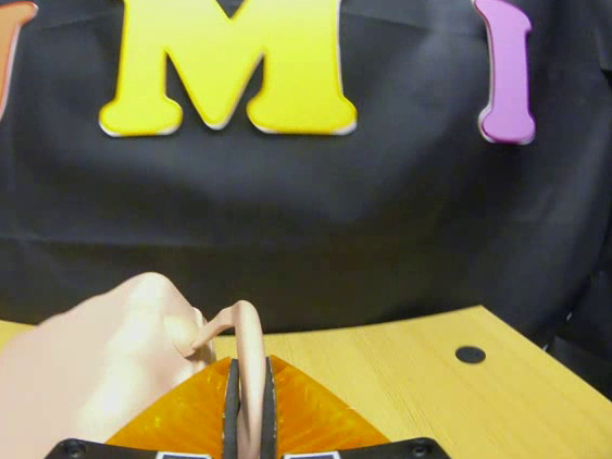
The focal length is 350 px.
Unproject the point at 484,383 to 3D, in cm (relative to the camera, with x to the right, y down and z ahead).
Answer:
(26.0, 24.6, 39.8)

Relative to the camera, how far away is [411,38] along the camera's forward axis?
1.381 ft

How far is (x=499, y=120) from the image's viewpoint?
489 mm

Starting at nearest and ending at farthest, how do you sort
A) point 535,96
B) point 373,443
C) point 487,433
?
point 373,443, point 487,433, point 535,96

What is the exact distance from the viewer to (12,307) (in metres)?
0.401

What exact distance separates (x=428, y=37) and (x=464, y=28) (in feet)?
0.294

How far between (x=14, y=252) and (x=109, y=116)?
27.9cm

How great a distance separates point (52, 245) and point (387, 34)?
1.943 feet

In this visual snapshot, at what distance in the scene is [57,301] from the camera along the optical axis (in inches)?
16.58

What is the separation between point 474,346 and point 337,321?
238 millimetres

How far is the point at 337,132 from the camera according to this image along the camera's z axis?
43.4 cm

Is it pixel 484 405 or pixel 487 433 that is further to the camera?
pixel 484 405

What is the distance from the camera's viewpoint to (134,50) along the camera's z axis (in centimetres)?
34.3

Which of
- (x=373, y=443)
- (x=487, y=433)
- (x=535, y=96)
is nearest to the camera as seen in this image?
(x=373, y=443)

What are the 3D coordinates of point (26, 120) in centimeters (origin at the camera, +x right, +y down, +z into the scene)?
(-37.9, -17.0, 33.6)

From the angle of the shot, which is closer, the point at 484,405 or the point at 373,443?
the point at 373,443

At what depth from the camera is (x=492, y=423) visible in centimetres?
32.0

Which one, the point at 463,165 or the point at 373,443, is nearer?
the point at 373,443

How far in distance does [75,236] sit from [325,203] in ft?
1.150

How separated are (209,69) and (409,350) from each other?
1.737 ft

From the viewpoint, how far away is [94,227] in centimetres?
40.0

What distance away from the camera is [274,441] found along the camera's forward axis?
3.09 inches

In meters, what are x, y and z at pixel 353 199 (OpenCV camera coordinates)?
(0.066, -0.046, 0.468)
